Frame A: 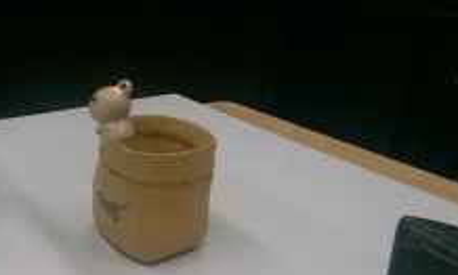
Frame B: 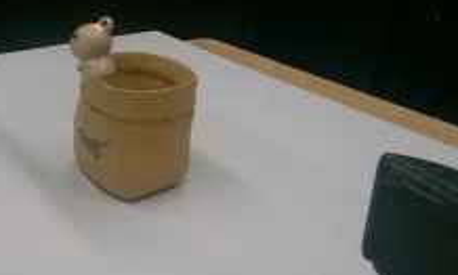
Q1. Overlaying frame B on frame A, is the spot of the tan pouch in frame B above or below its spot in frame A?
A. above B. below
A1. A

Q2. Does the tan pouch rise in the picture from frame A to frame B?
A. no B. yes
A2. B

